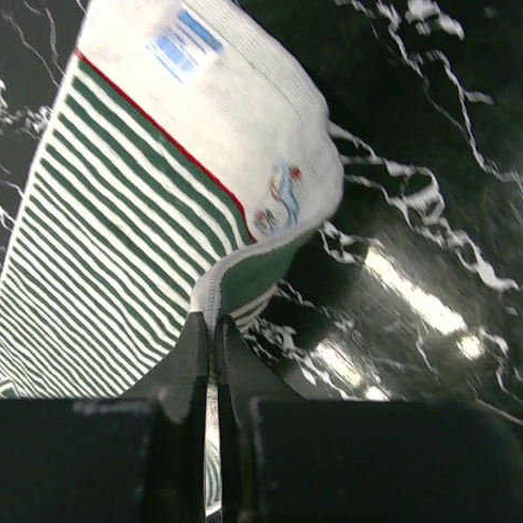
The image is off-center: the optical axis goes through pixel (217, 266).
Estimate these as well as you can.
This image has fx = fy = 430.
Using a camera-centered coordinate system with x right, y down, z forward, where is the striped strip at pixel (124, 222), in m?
(-0.074, -0.035, 0.342)
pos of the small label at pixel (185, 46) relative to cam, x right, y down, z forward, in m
(-0.019, -0.128, 0.248)
